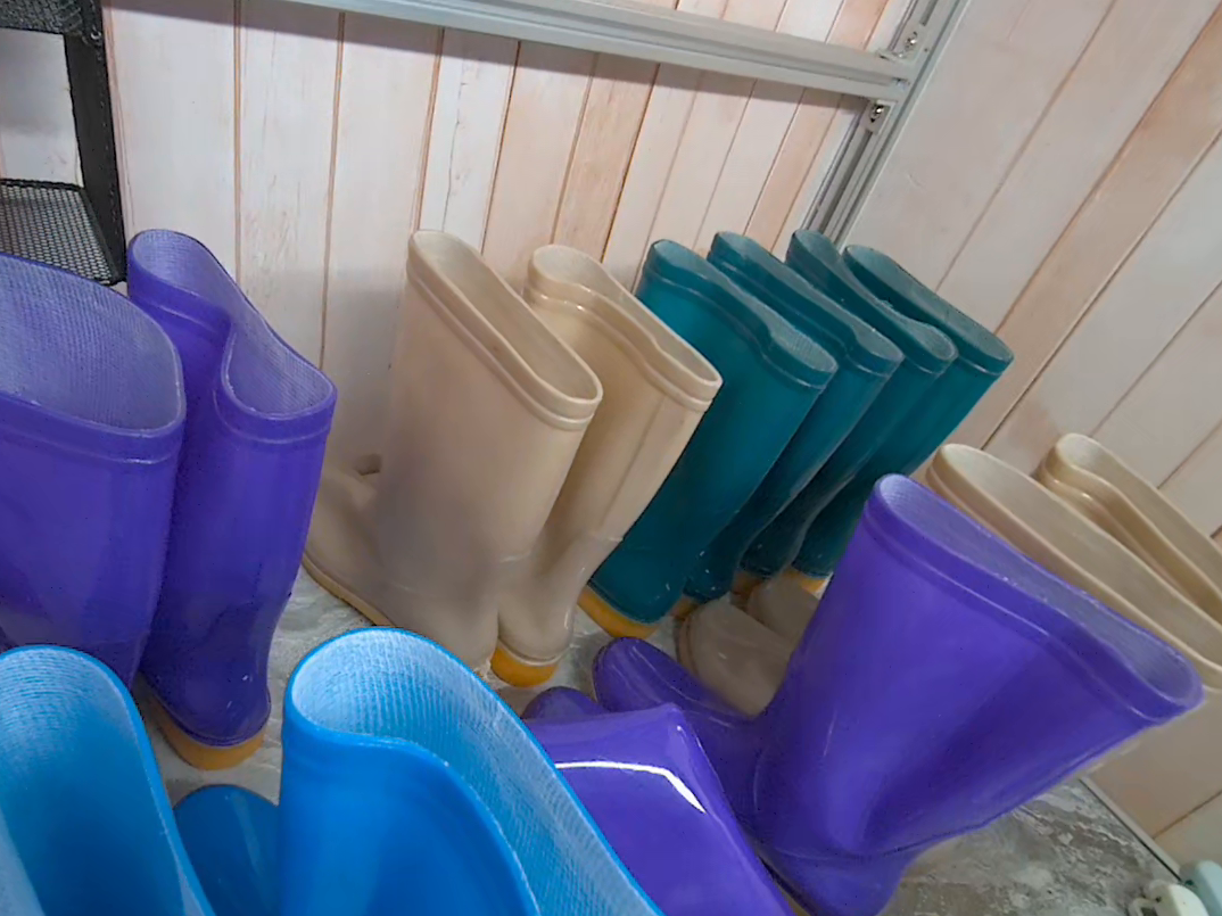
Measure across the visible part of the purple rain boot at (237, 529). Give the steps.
True size ~ 27.0 cm
Endpoints: (230, 277), (245, 757)
Apparent size = sqrt((245 - 230)**2 + (757 - 277)**2) = 480 px
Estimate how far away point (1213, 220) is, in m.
0.596
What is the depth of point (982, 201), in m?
0.719
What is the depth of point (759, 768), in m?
0.481
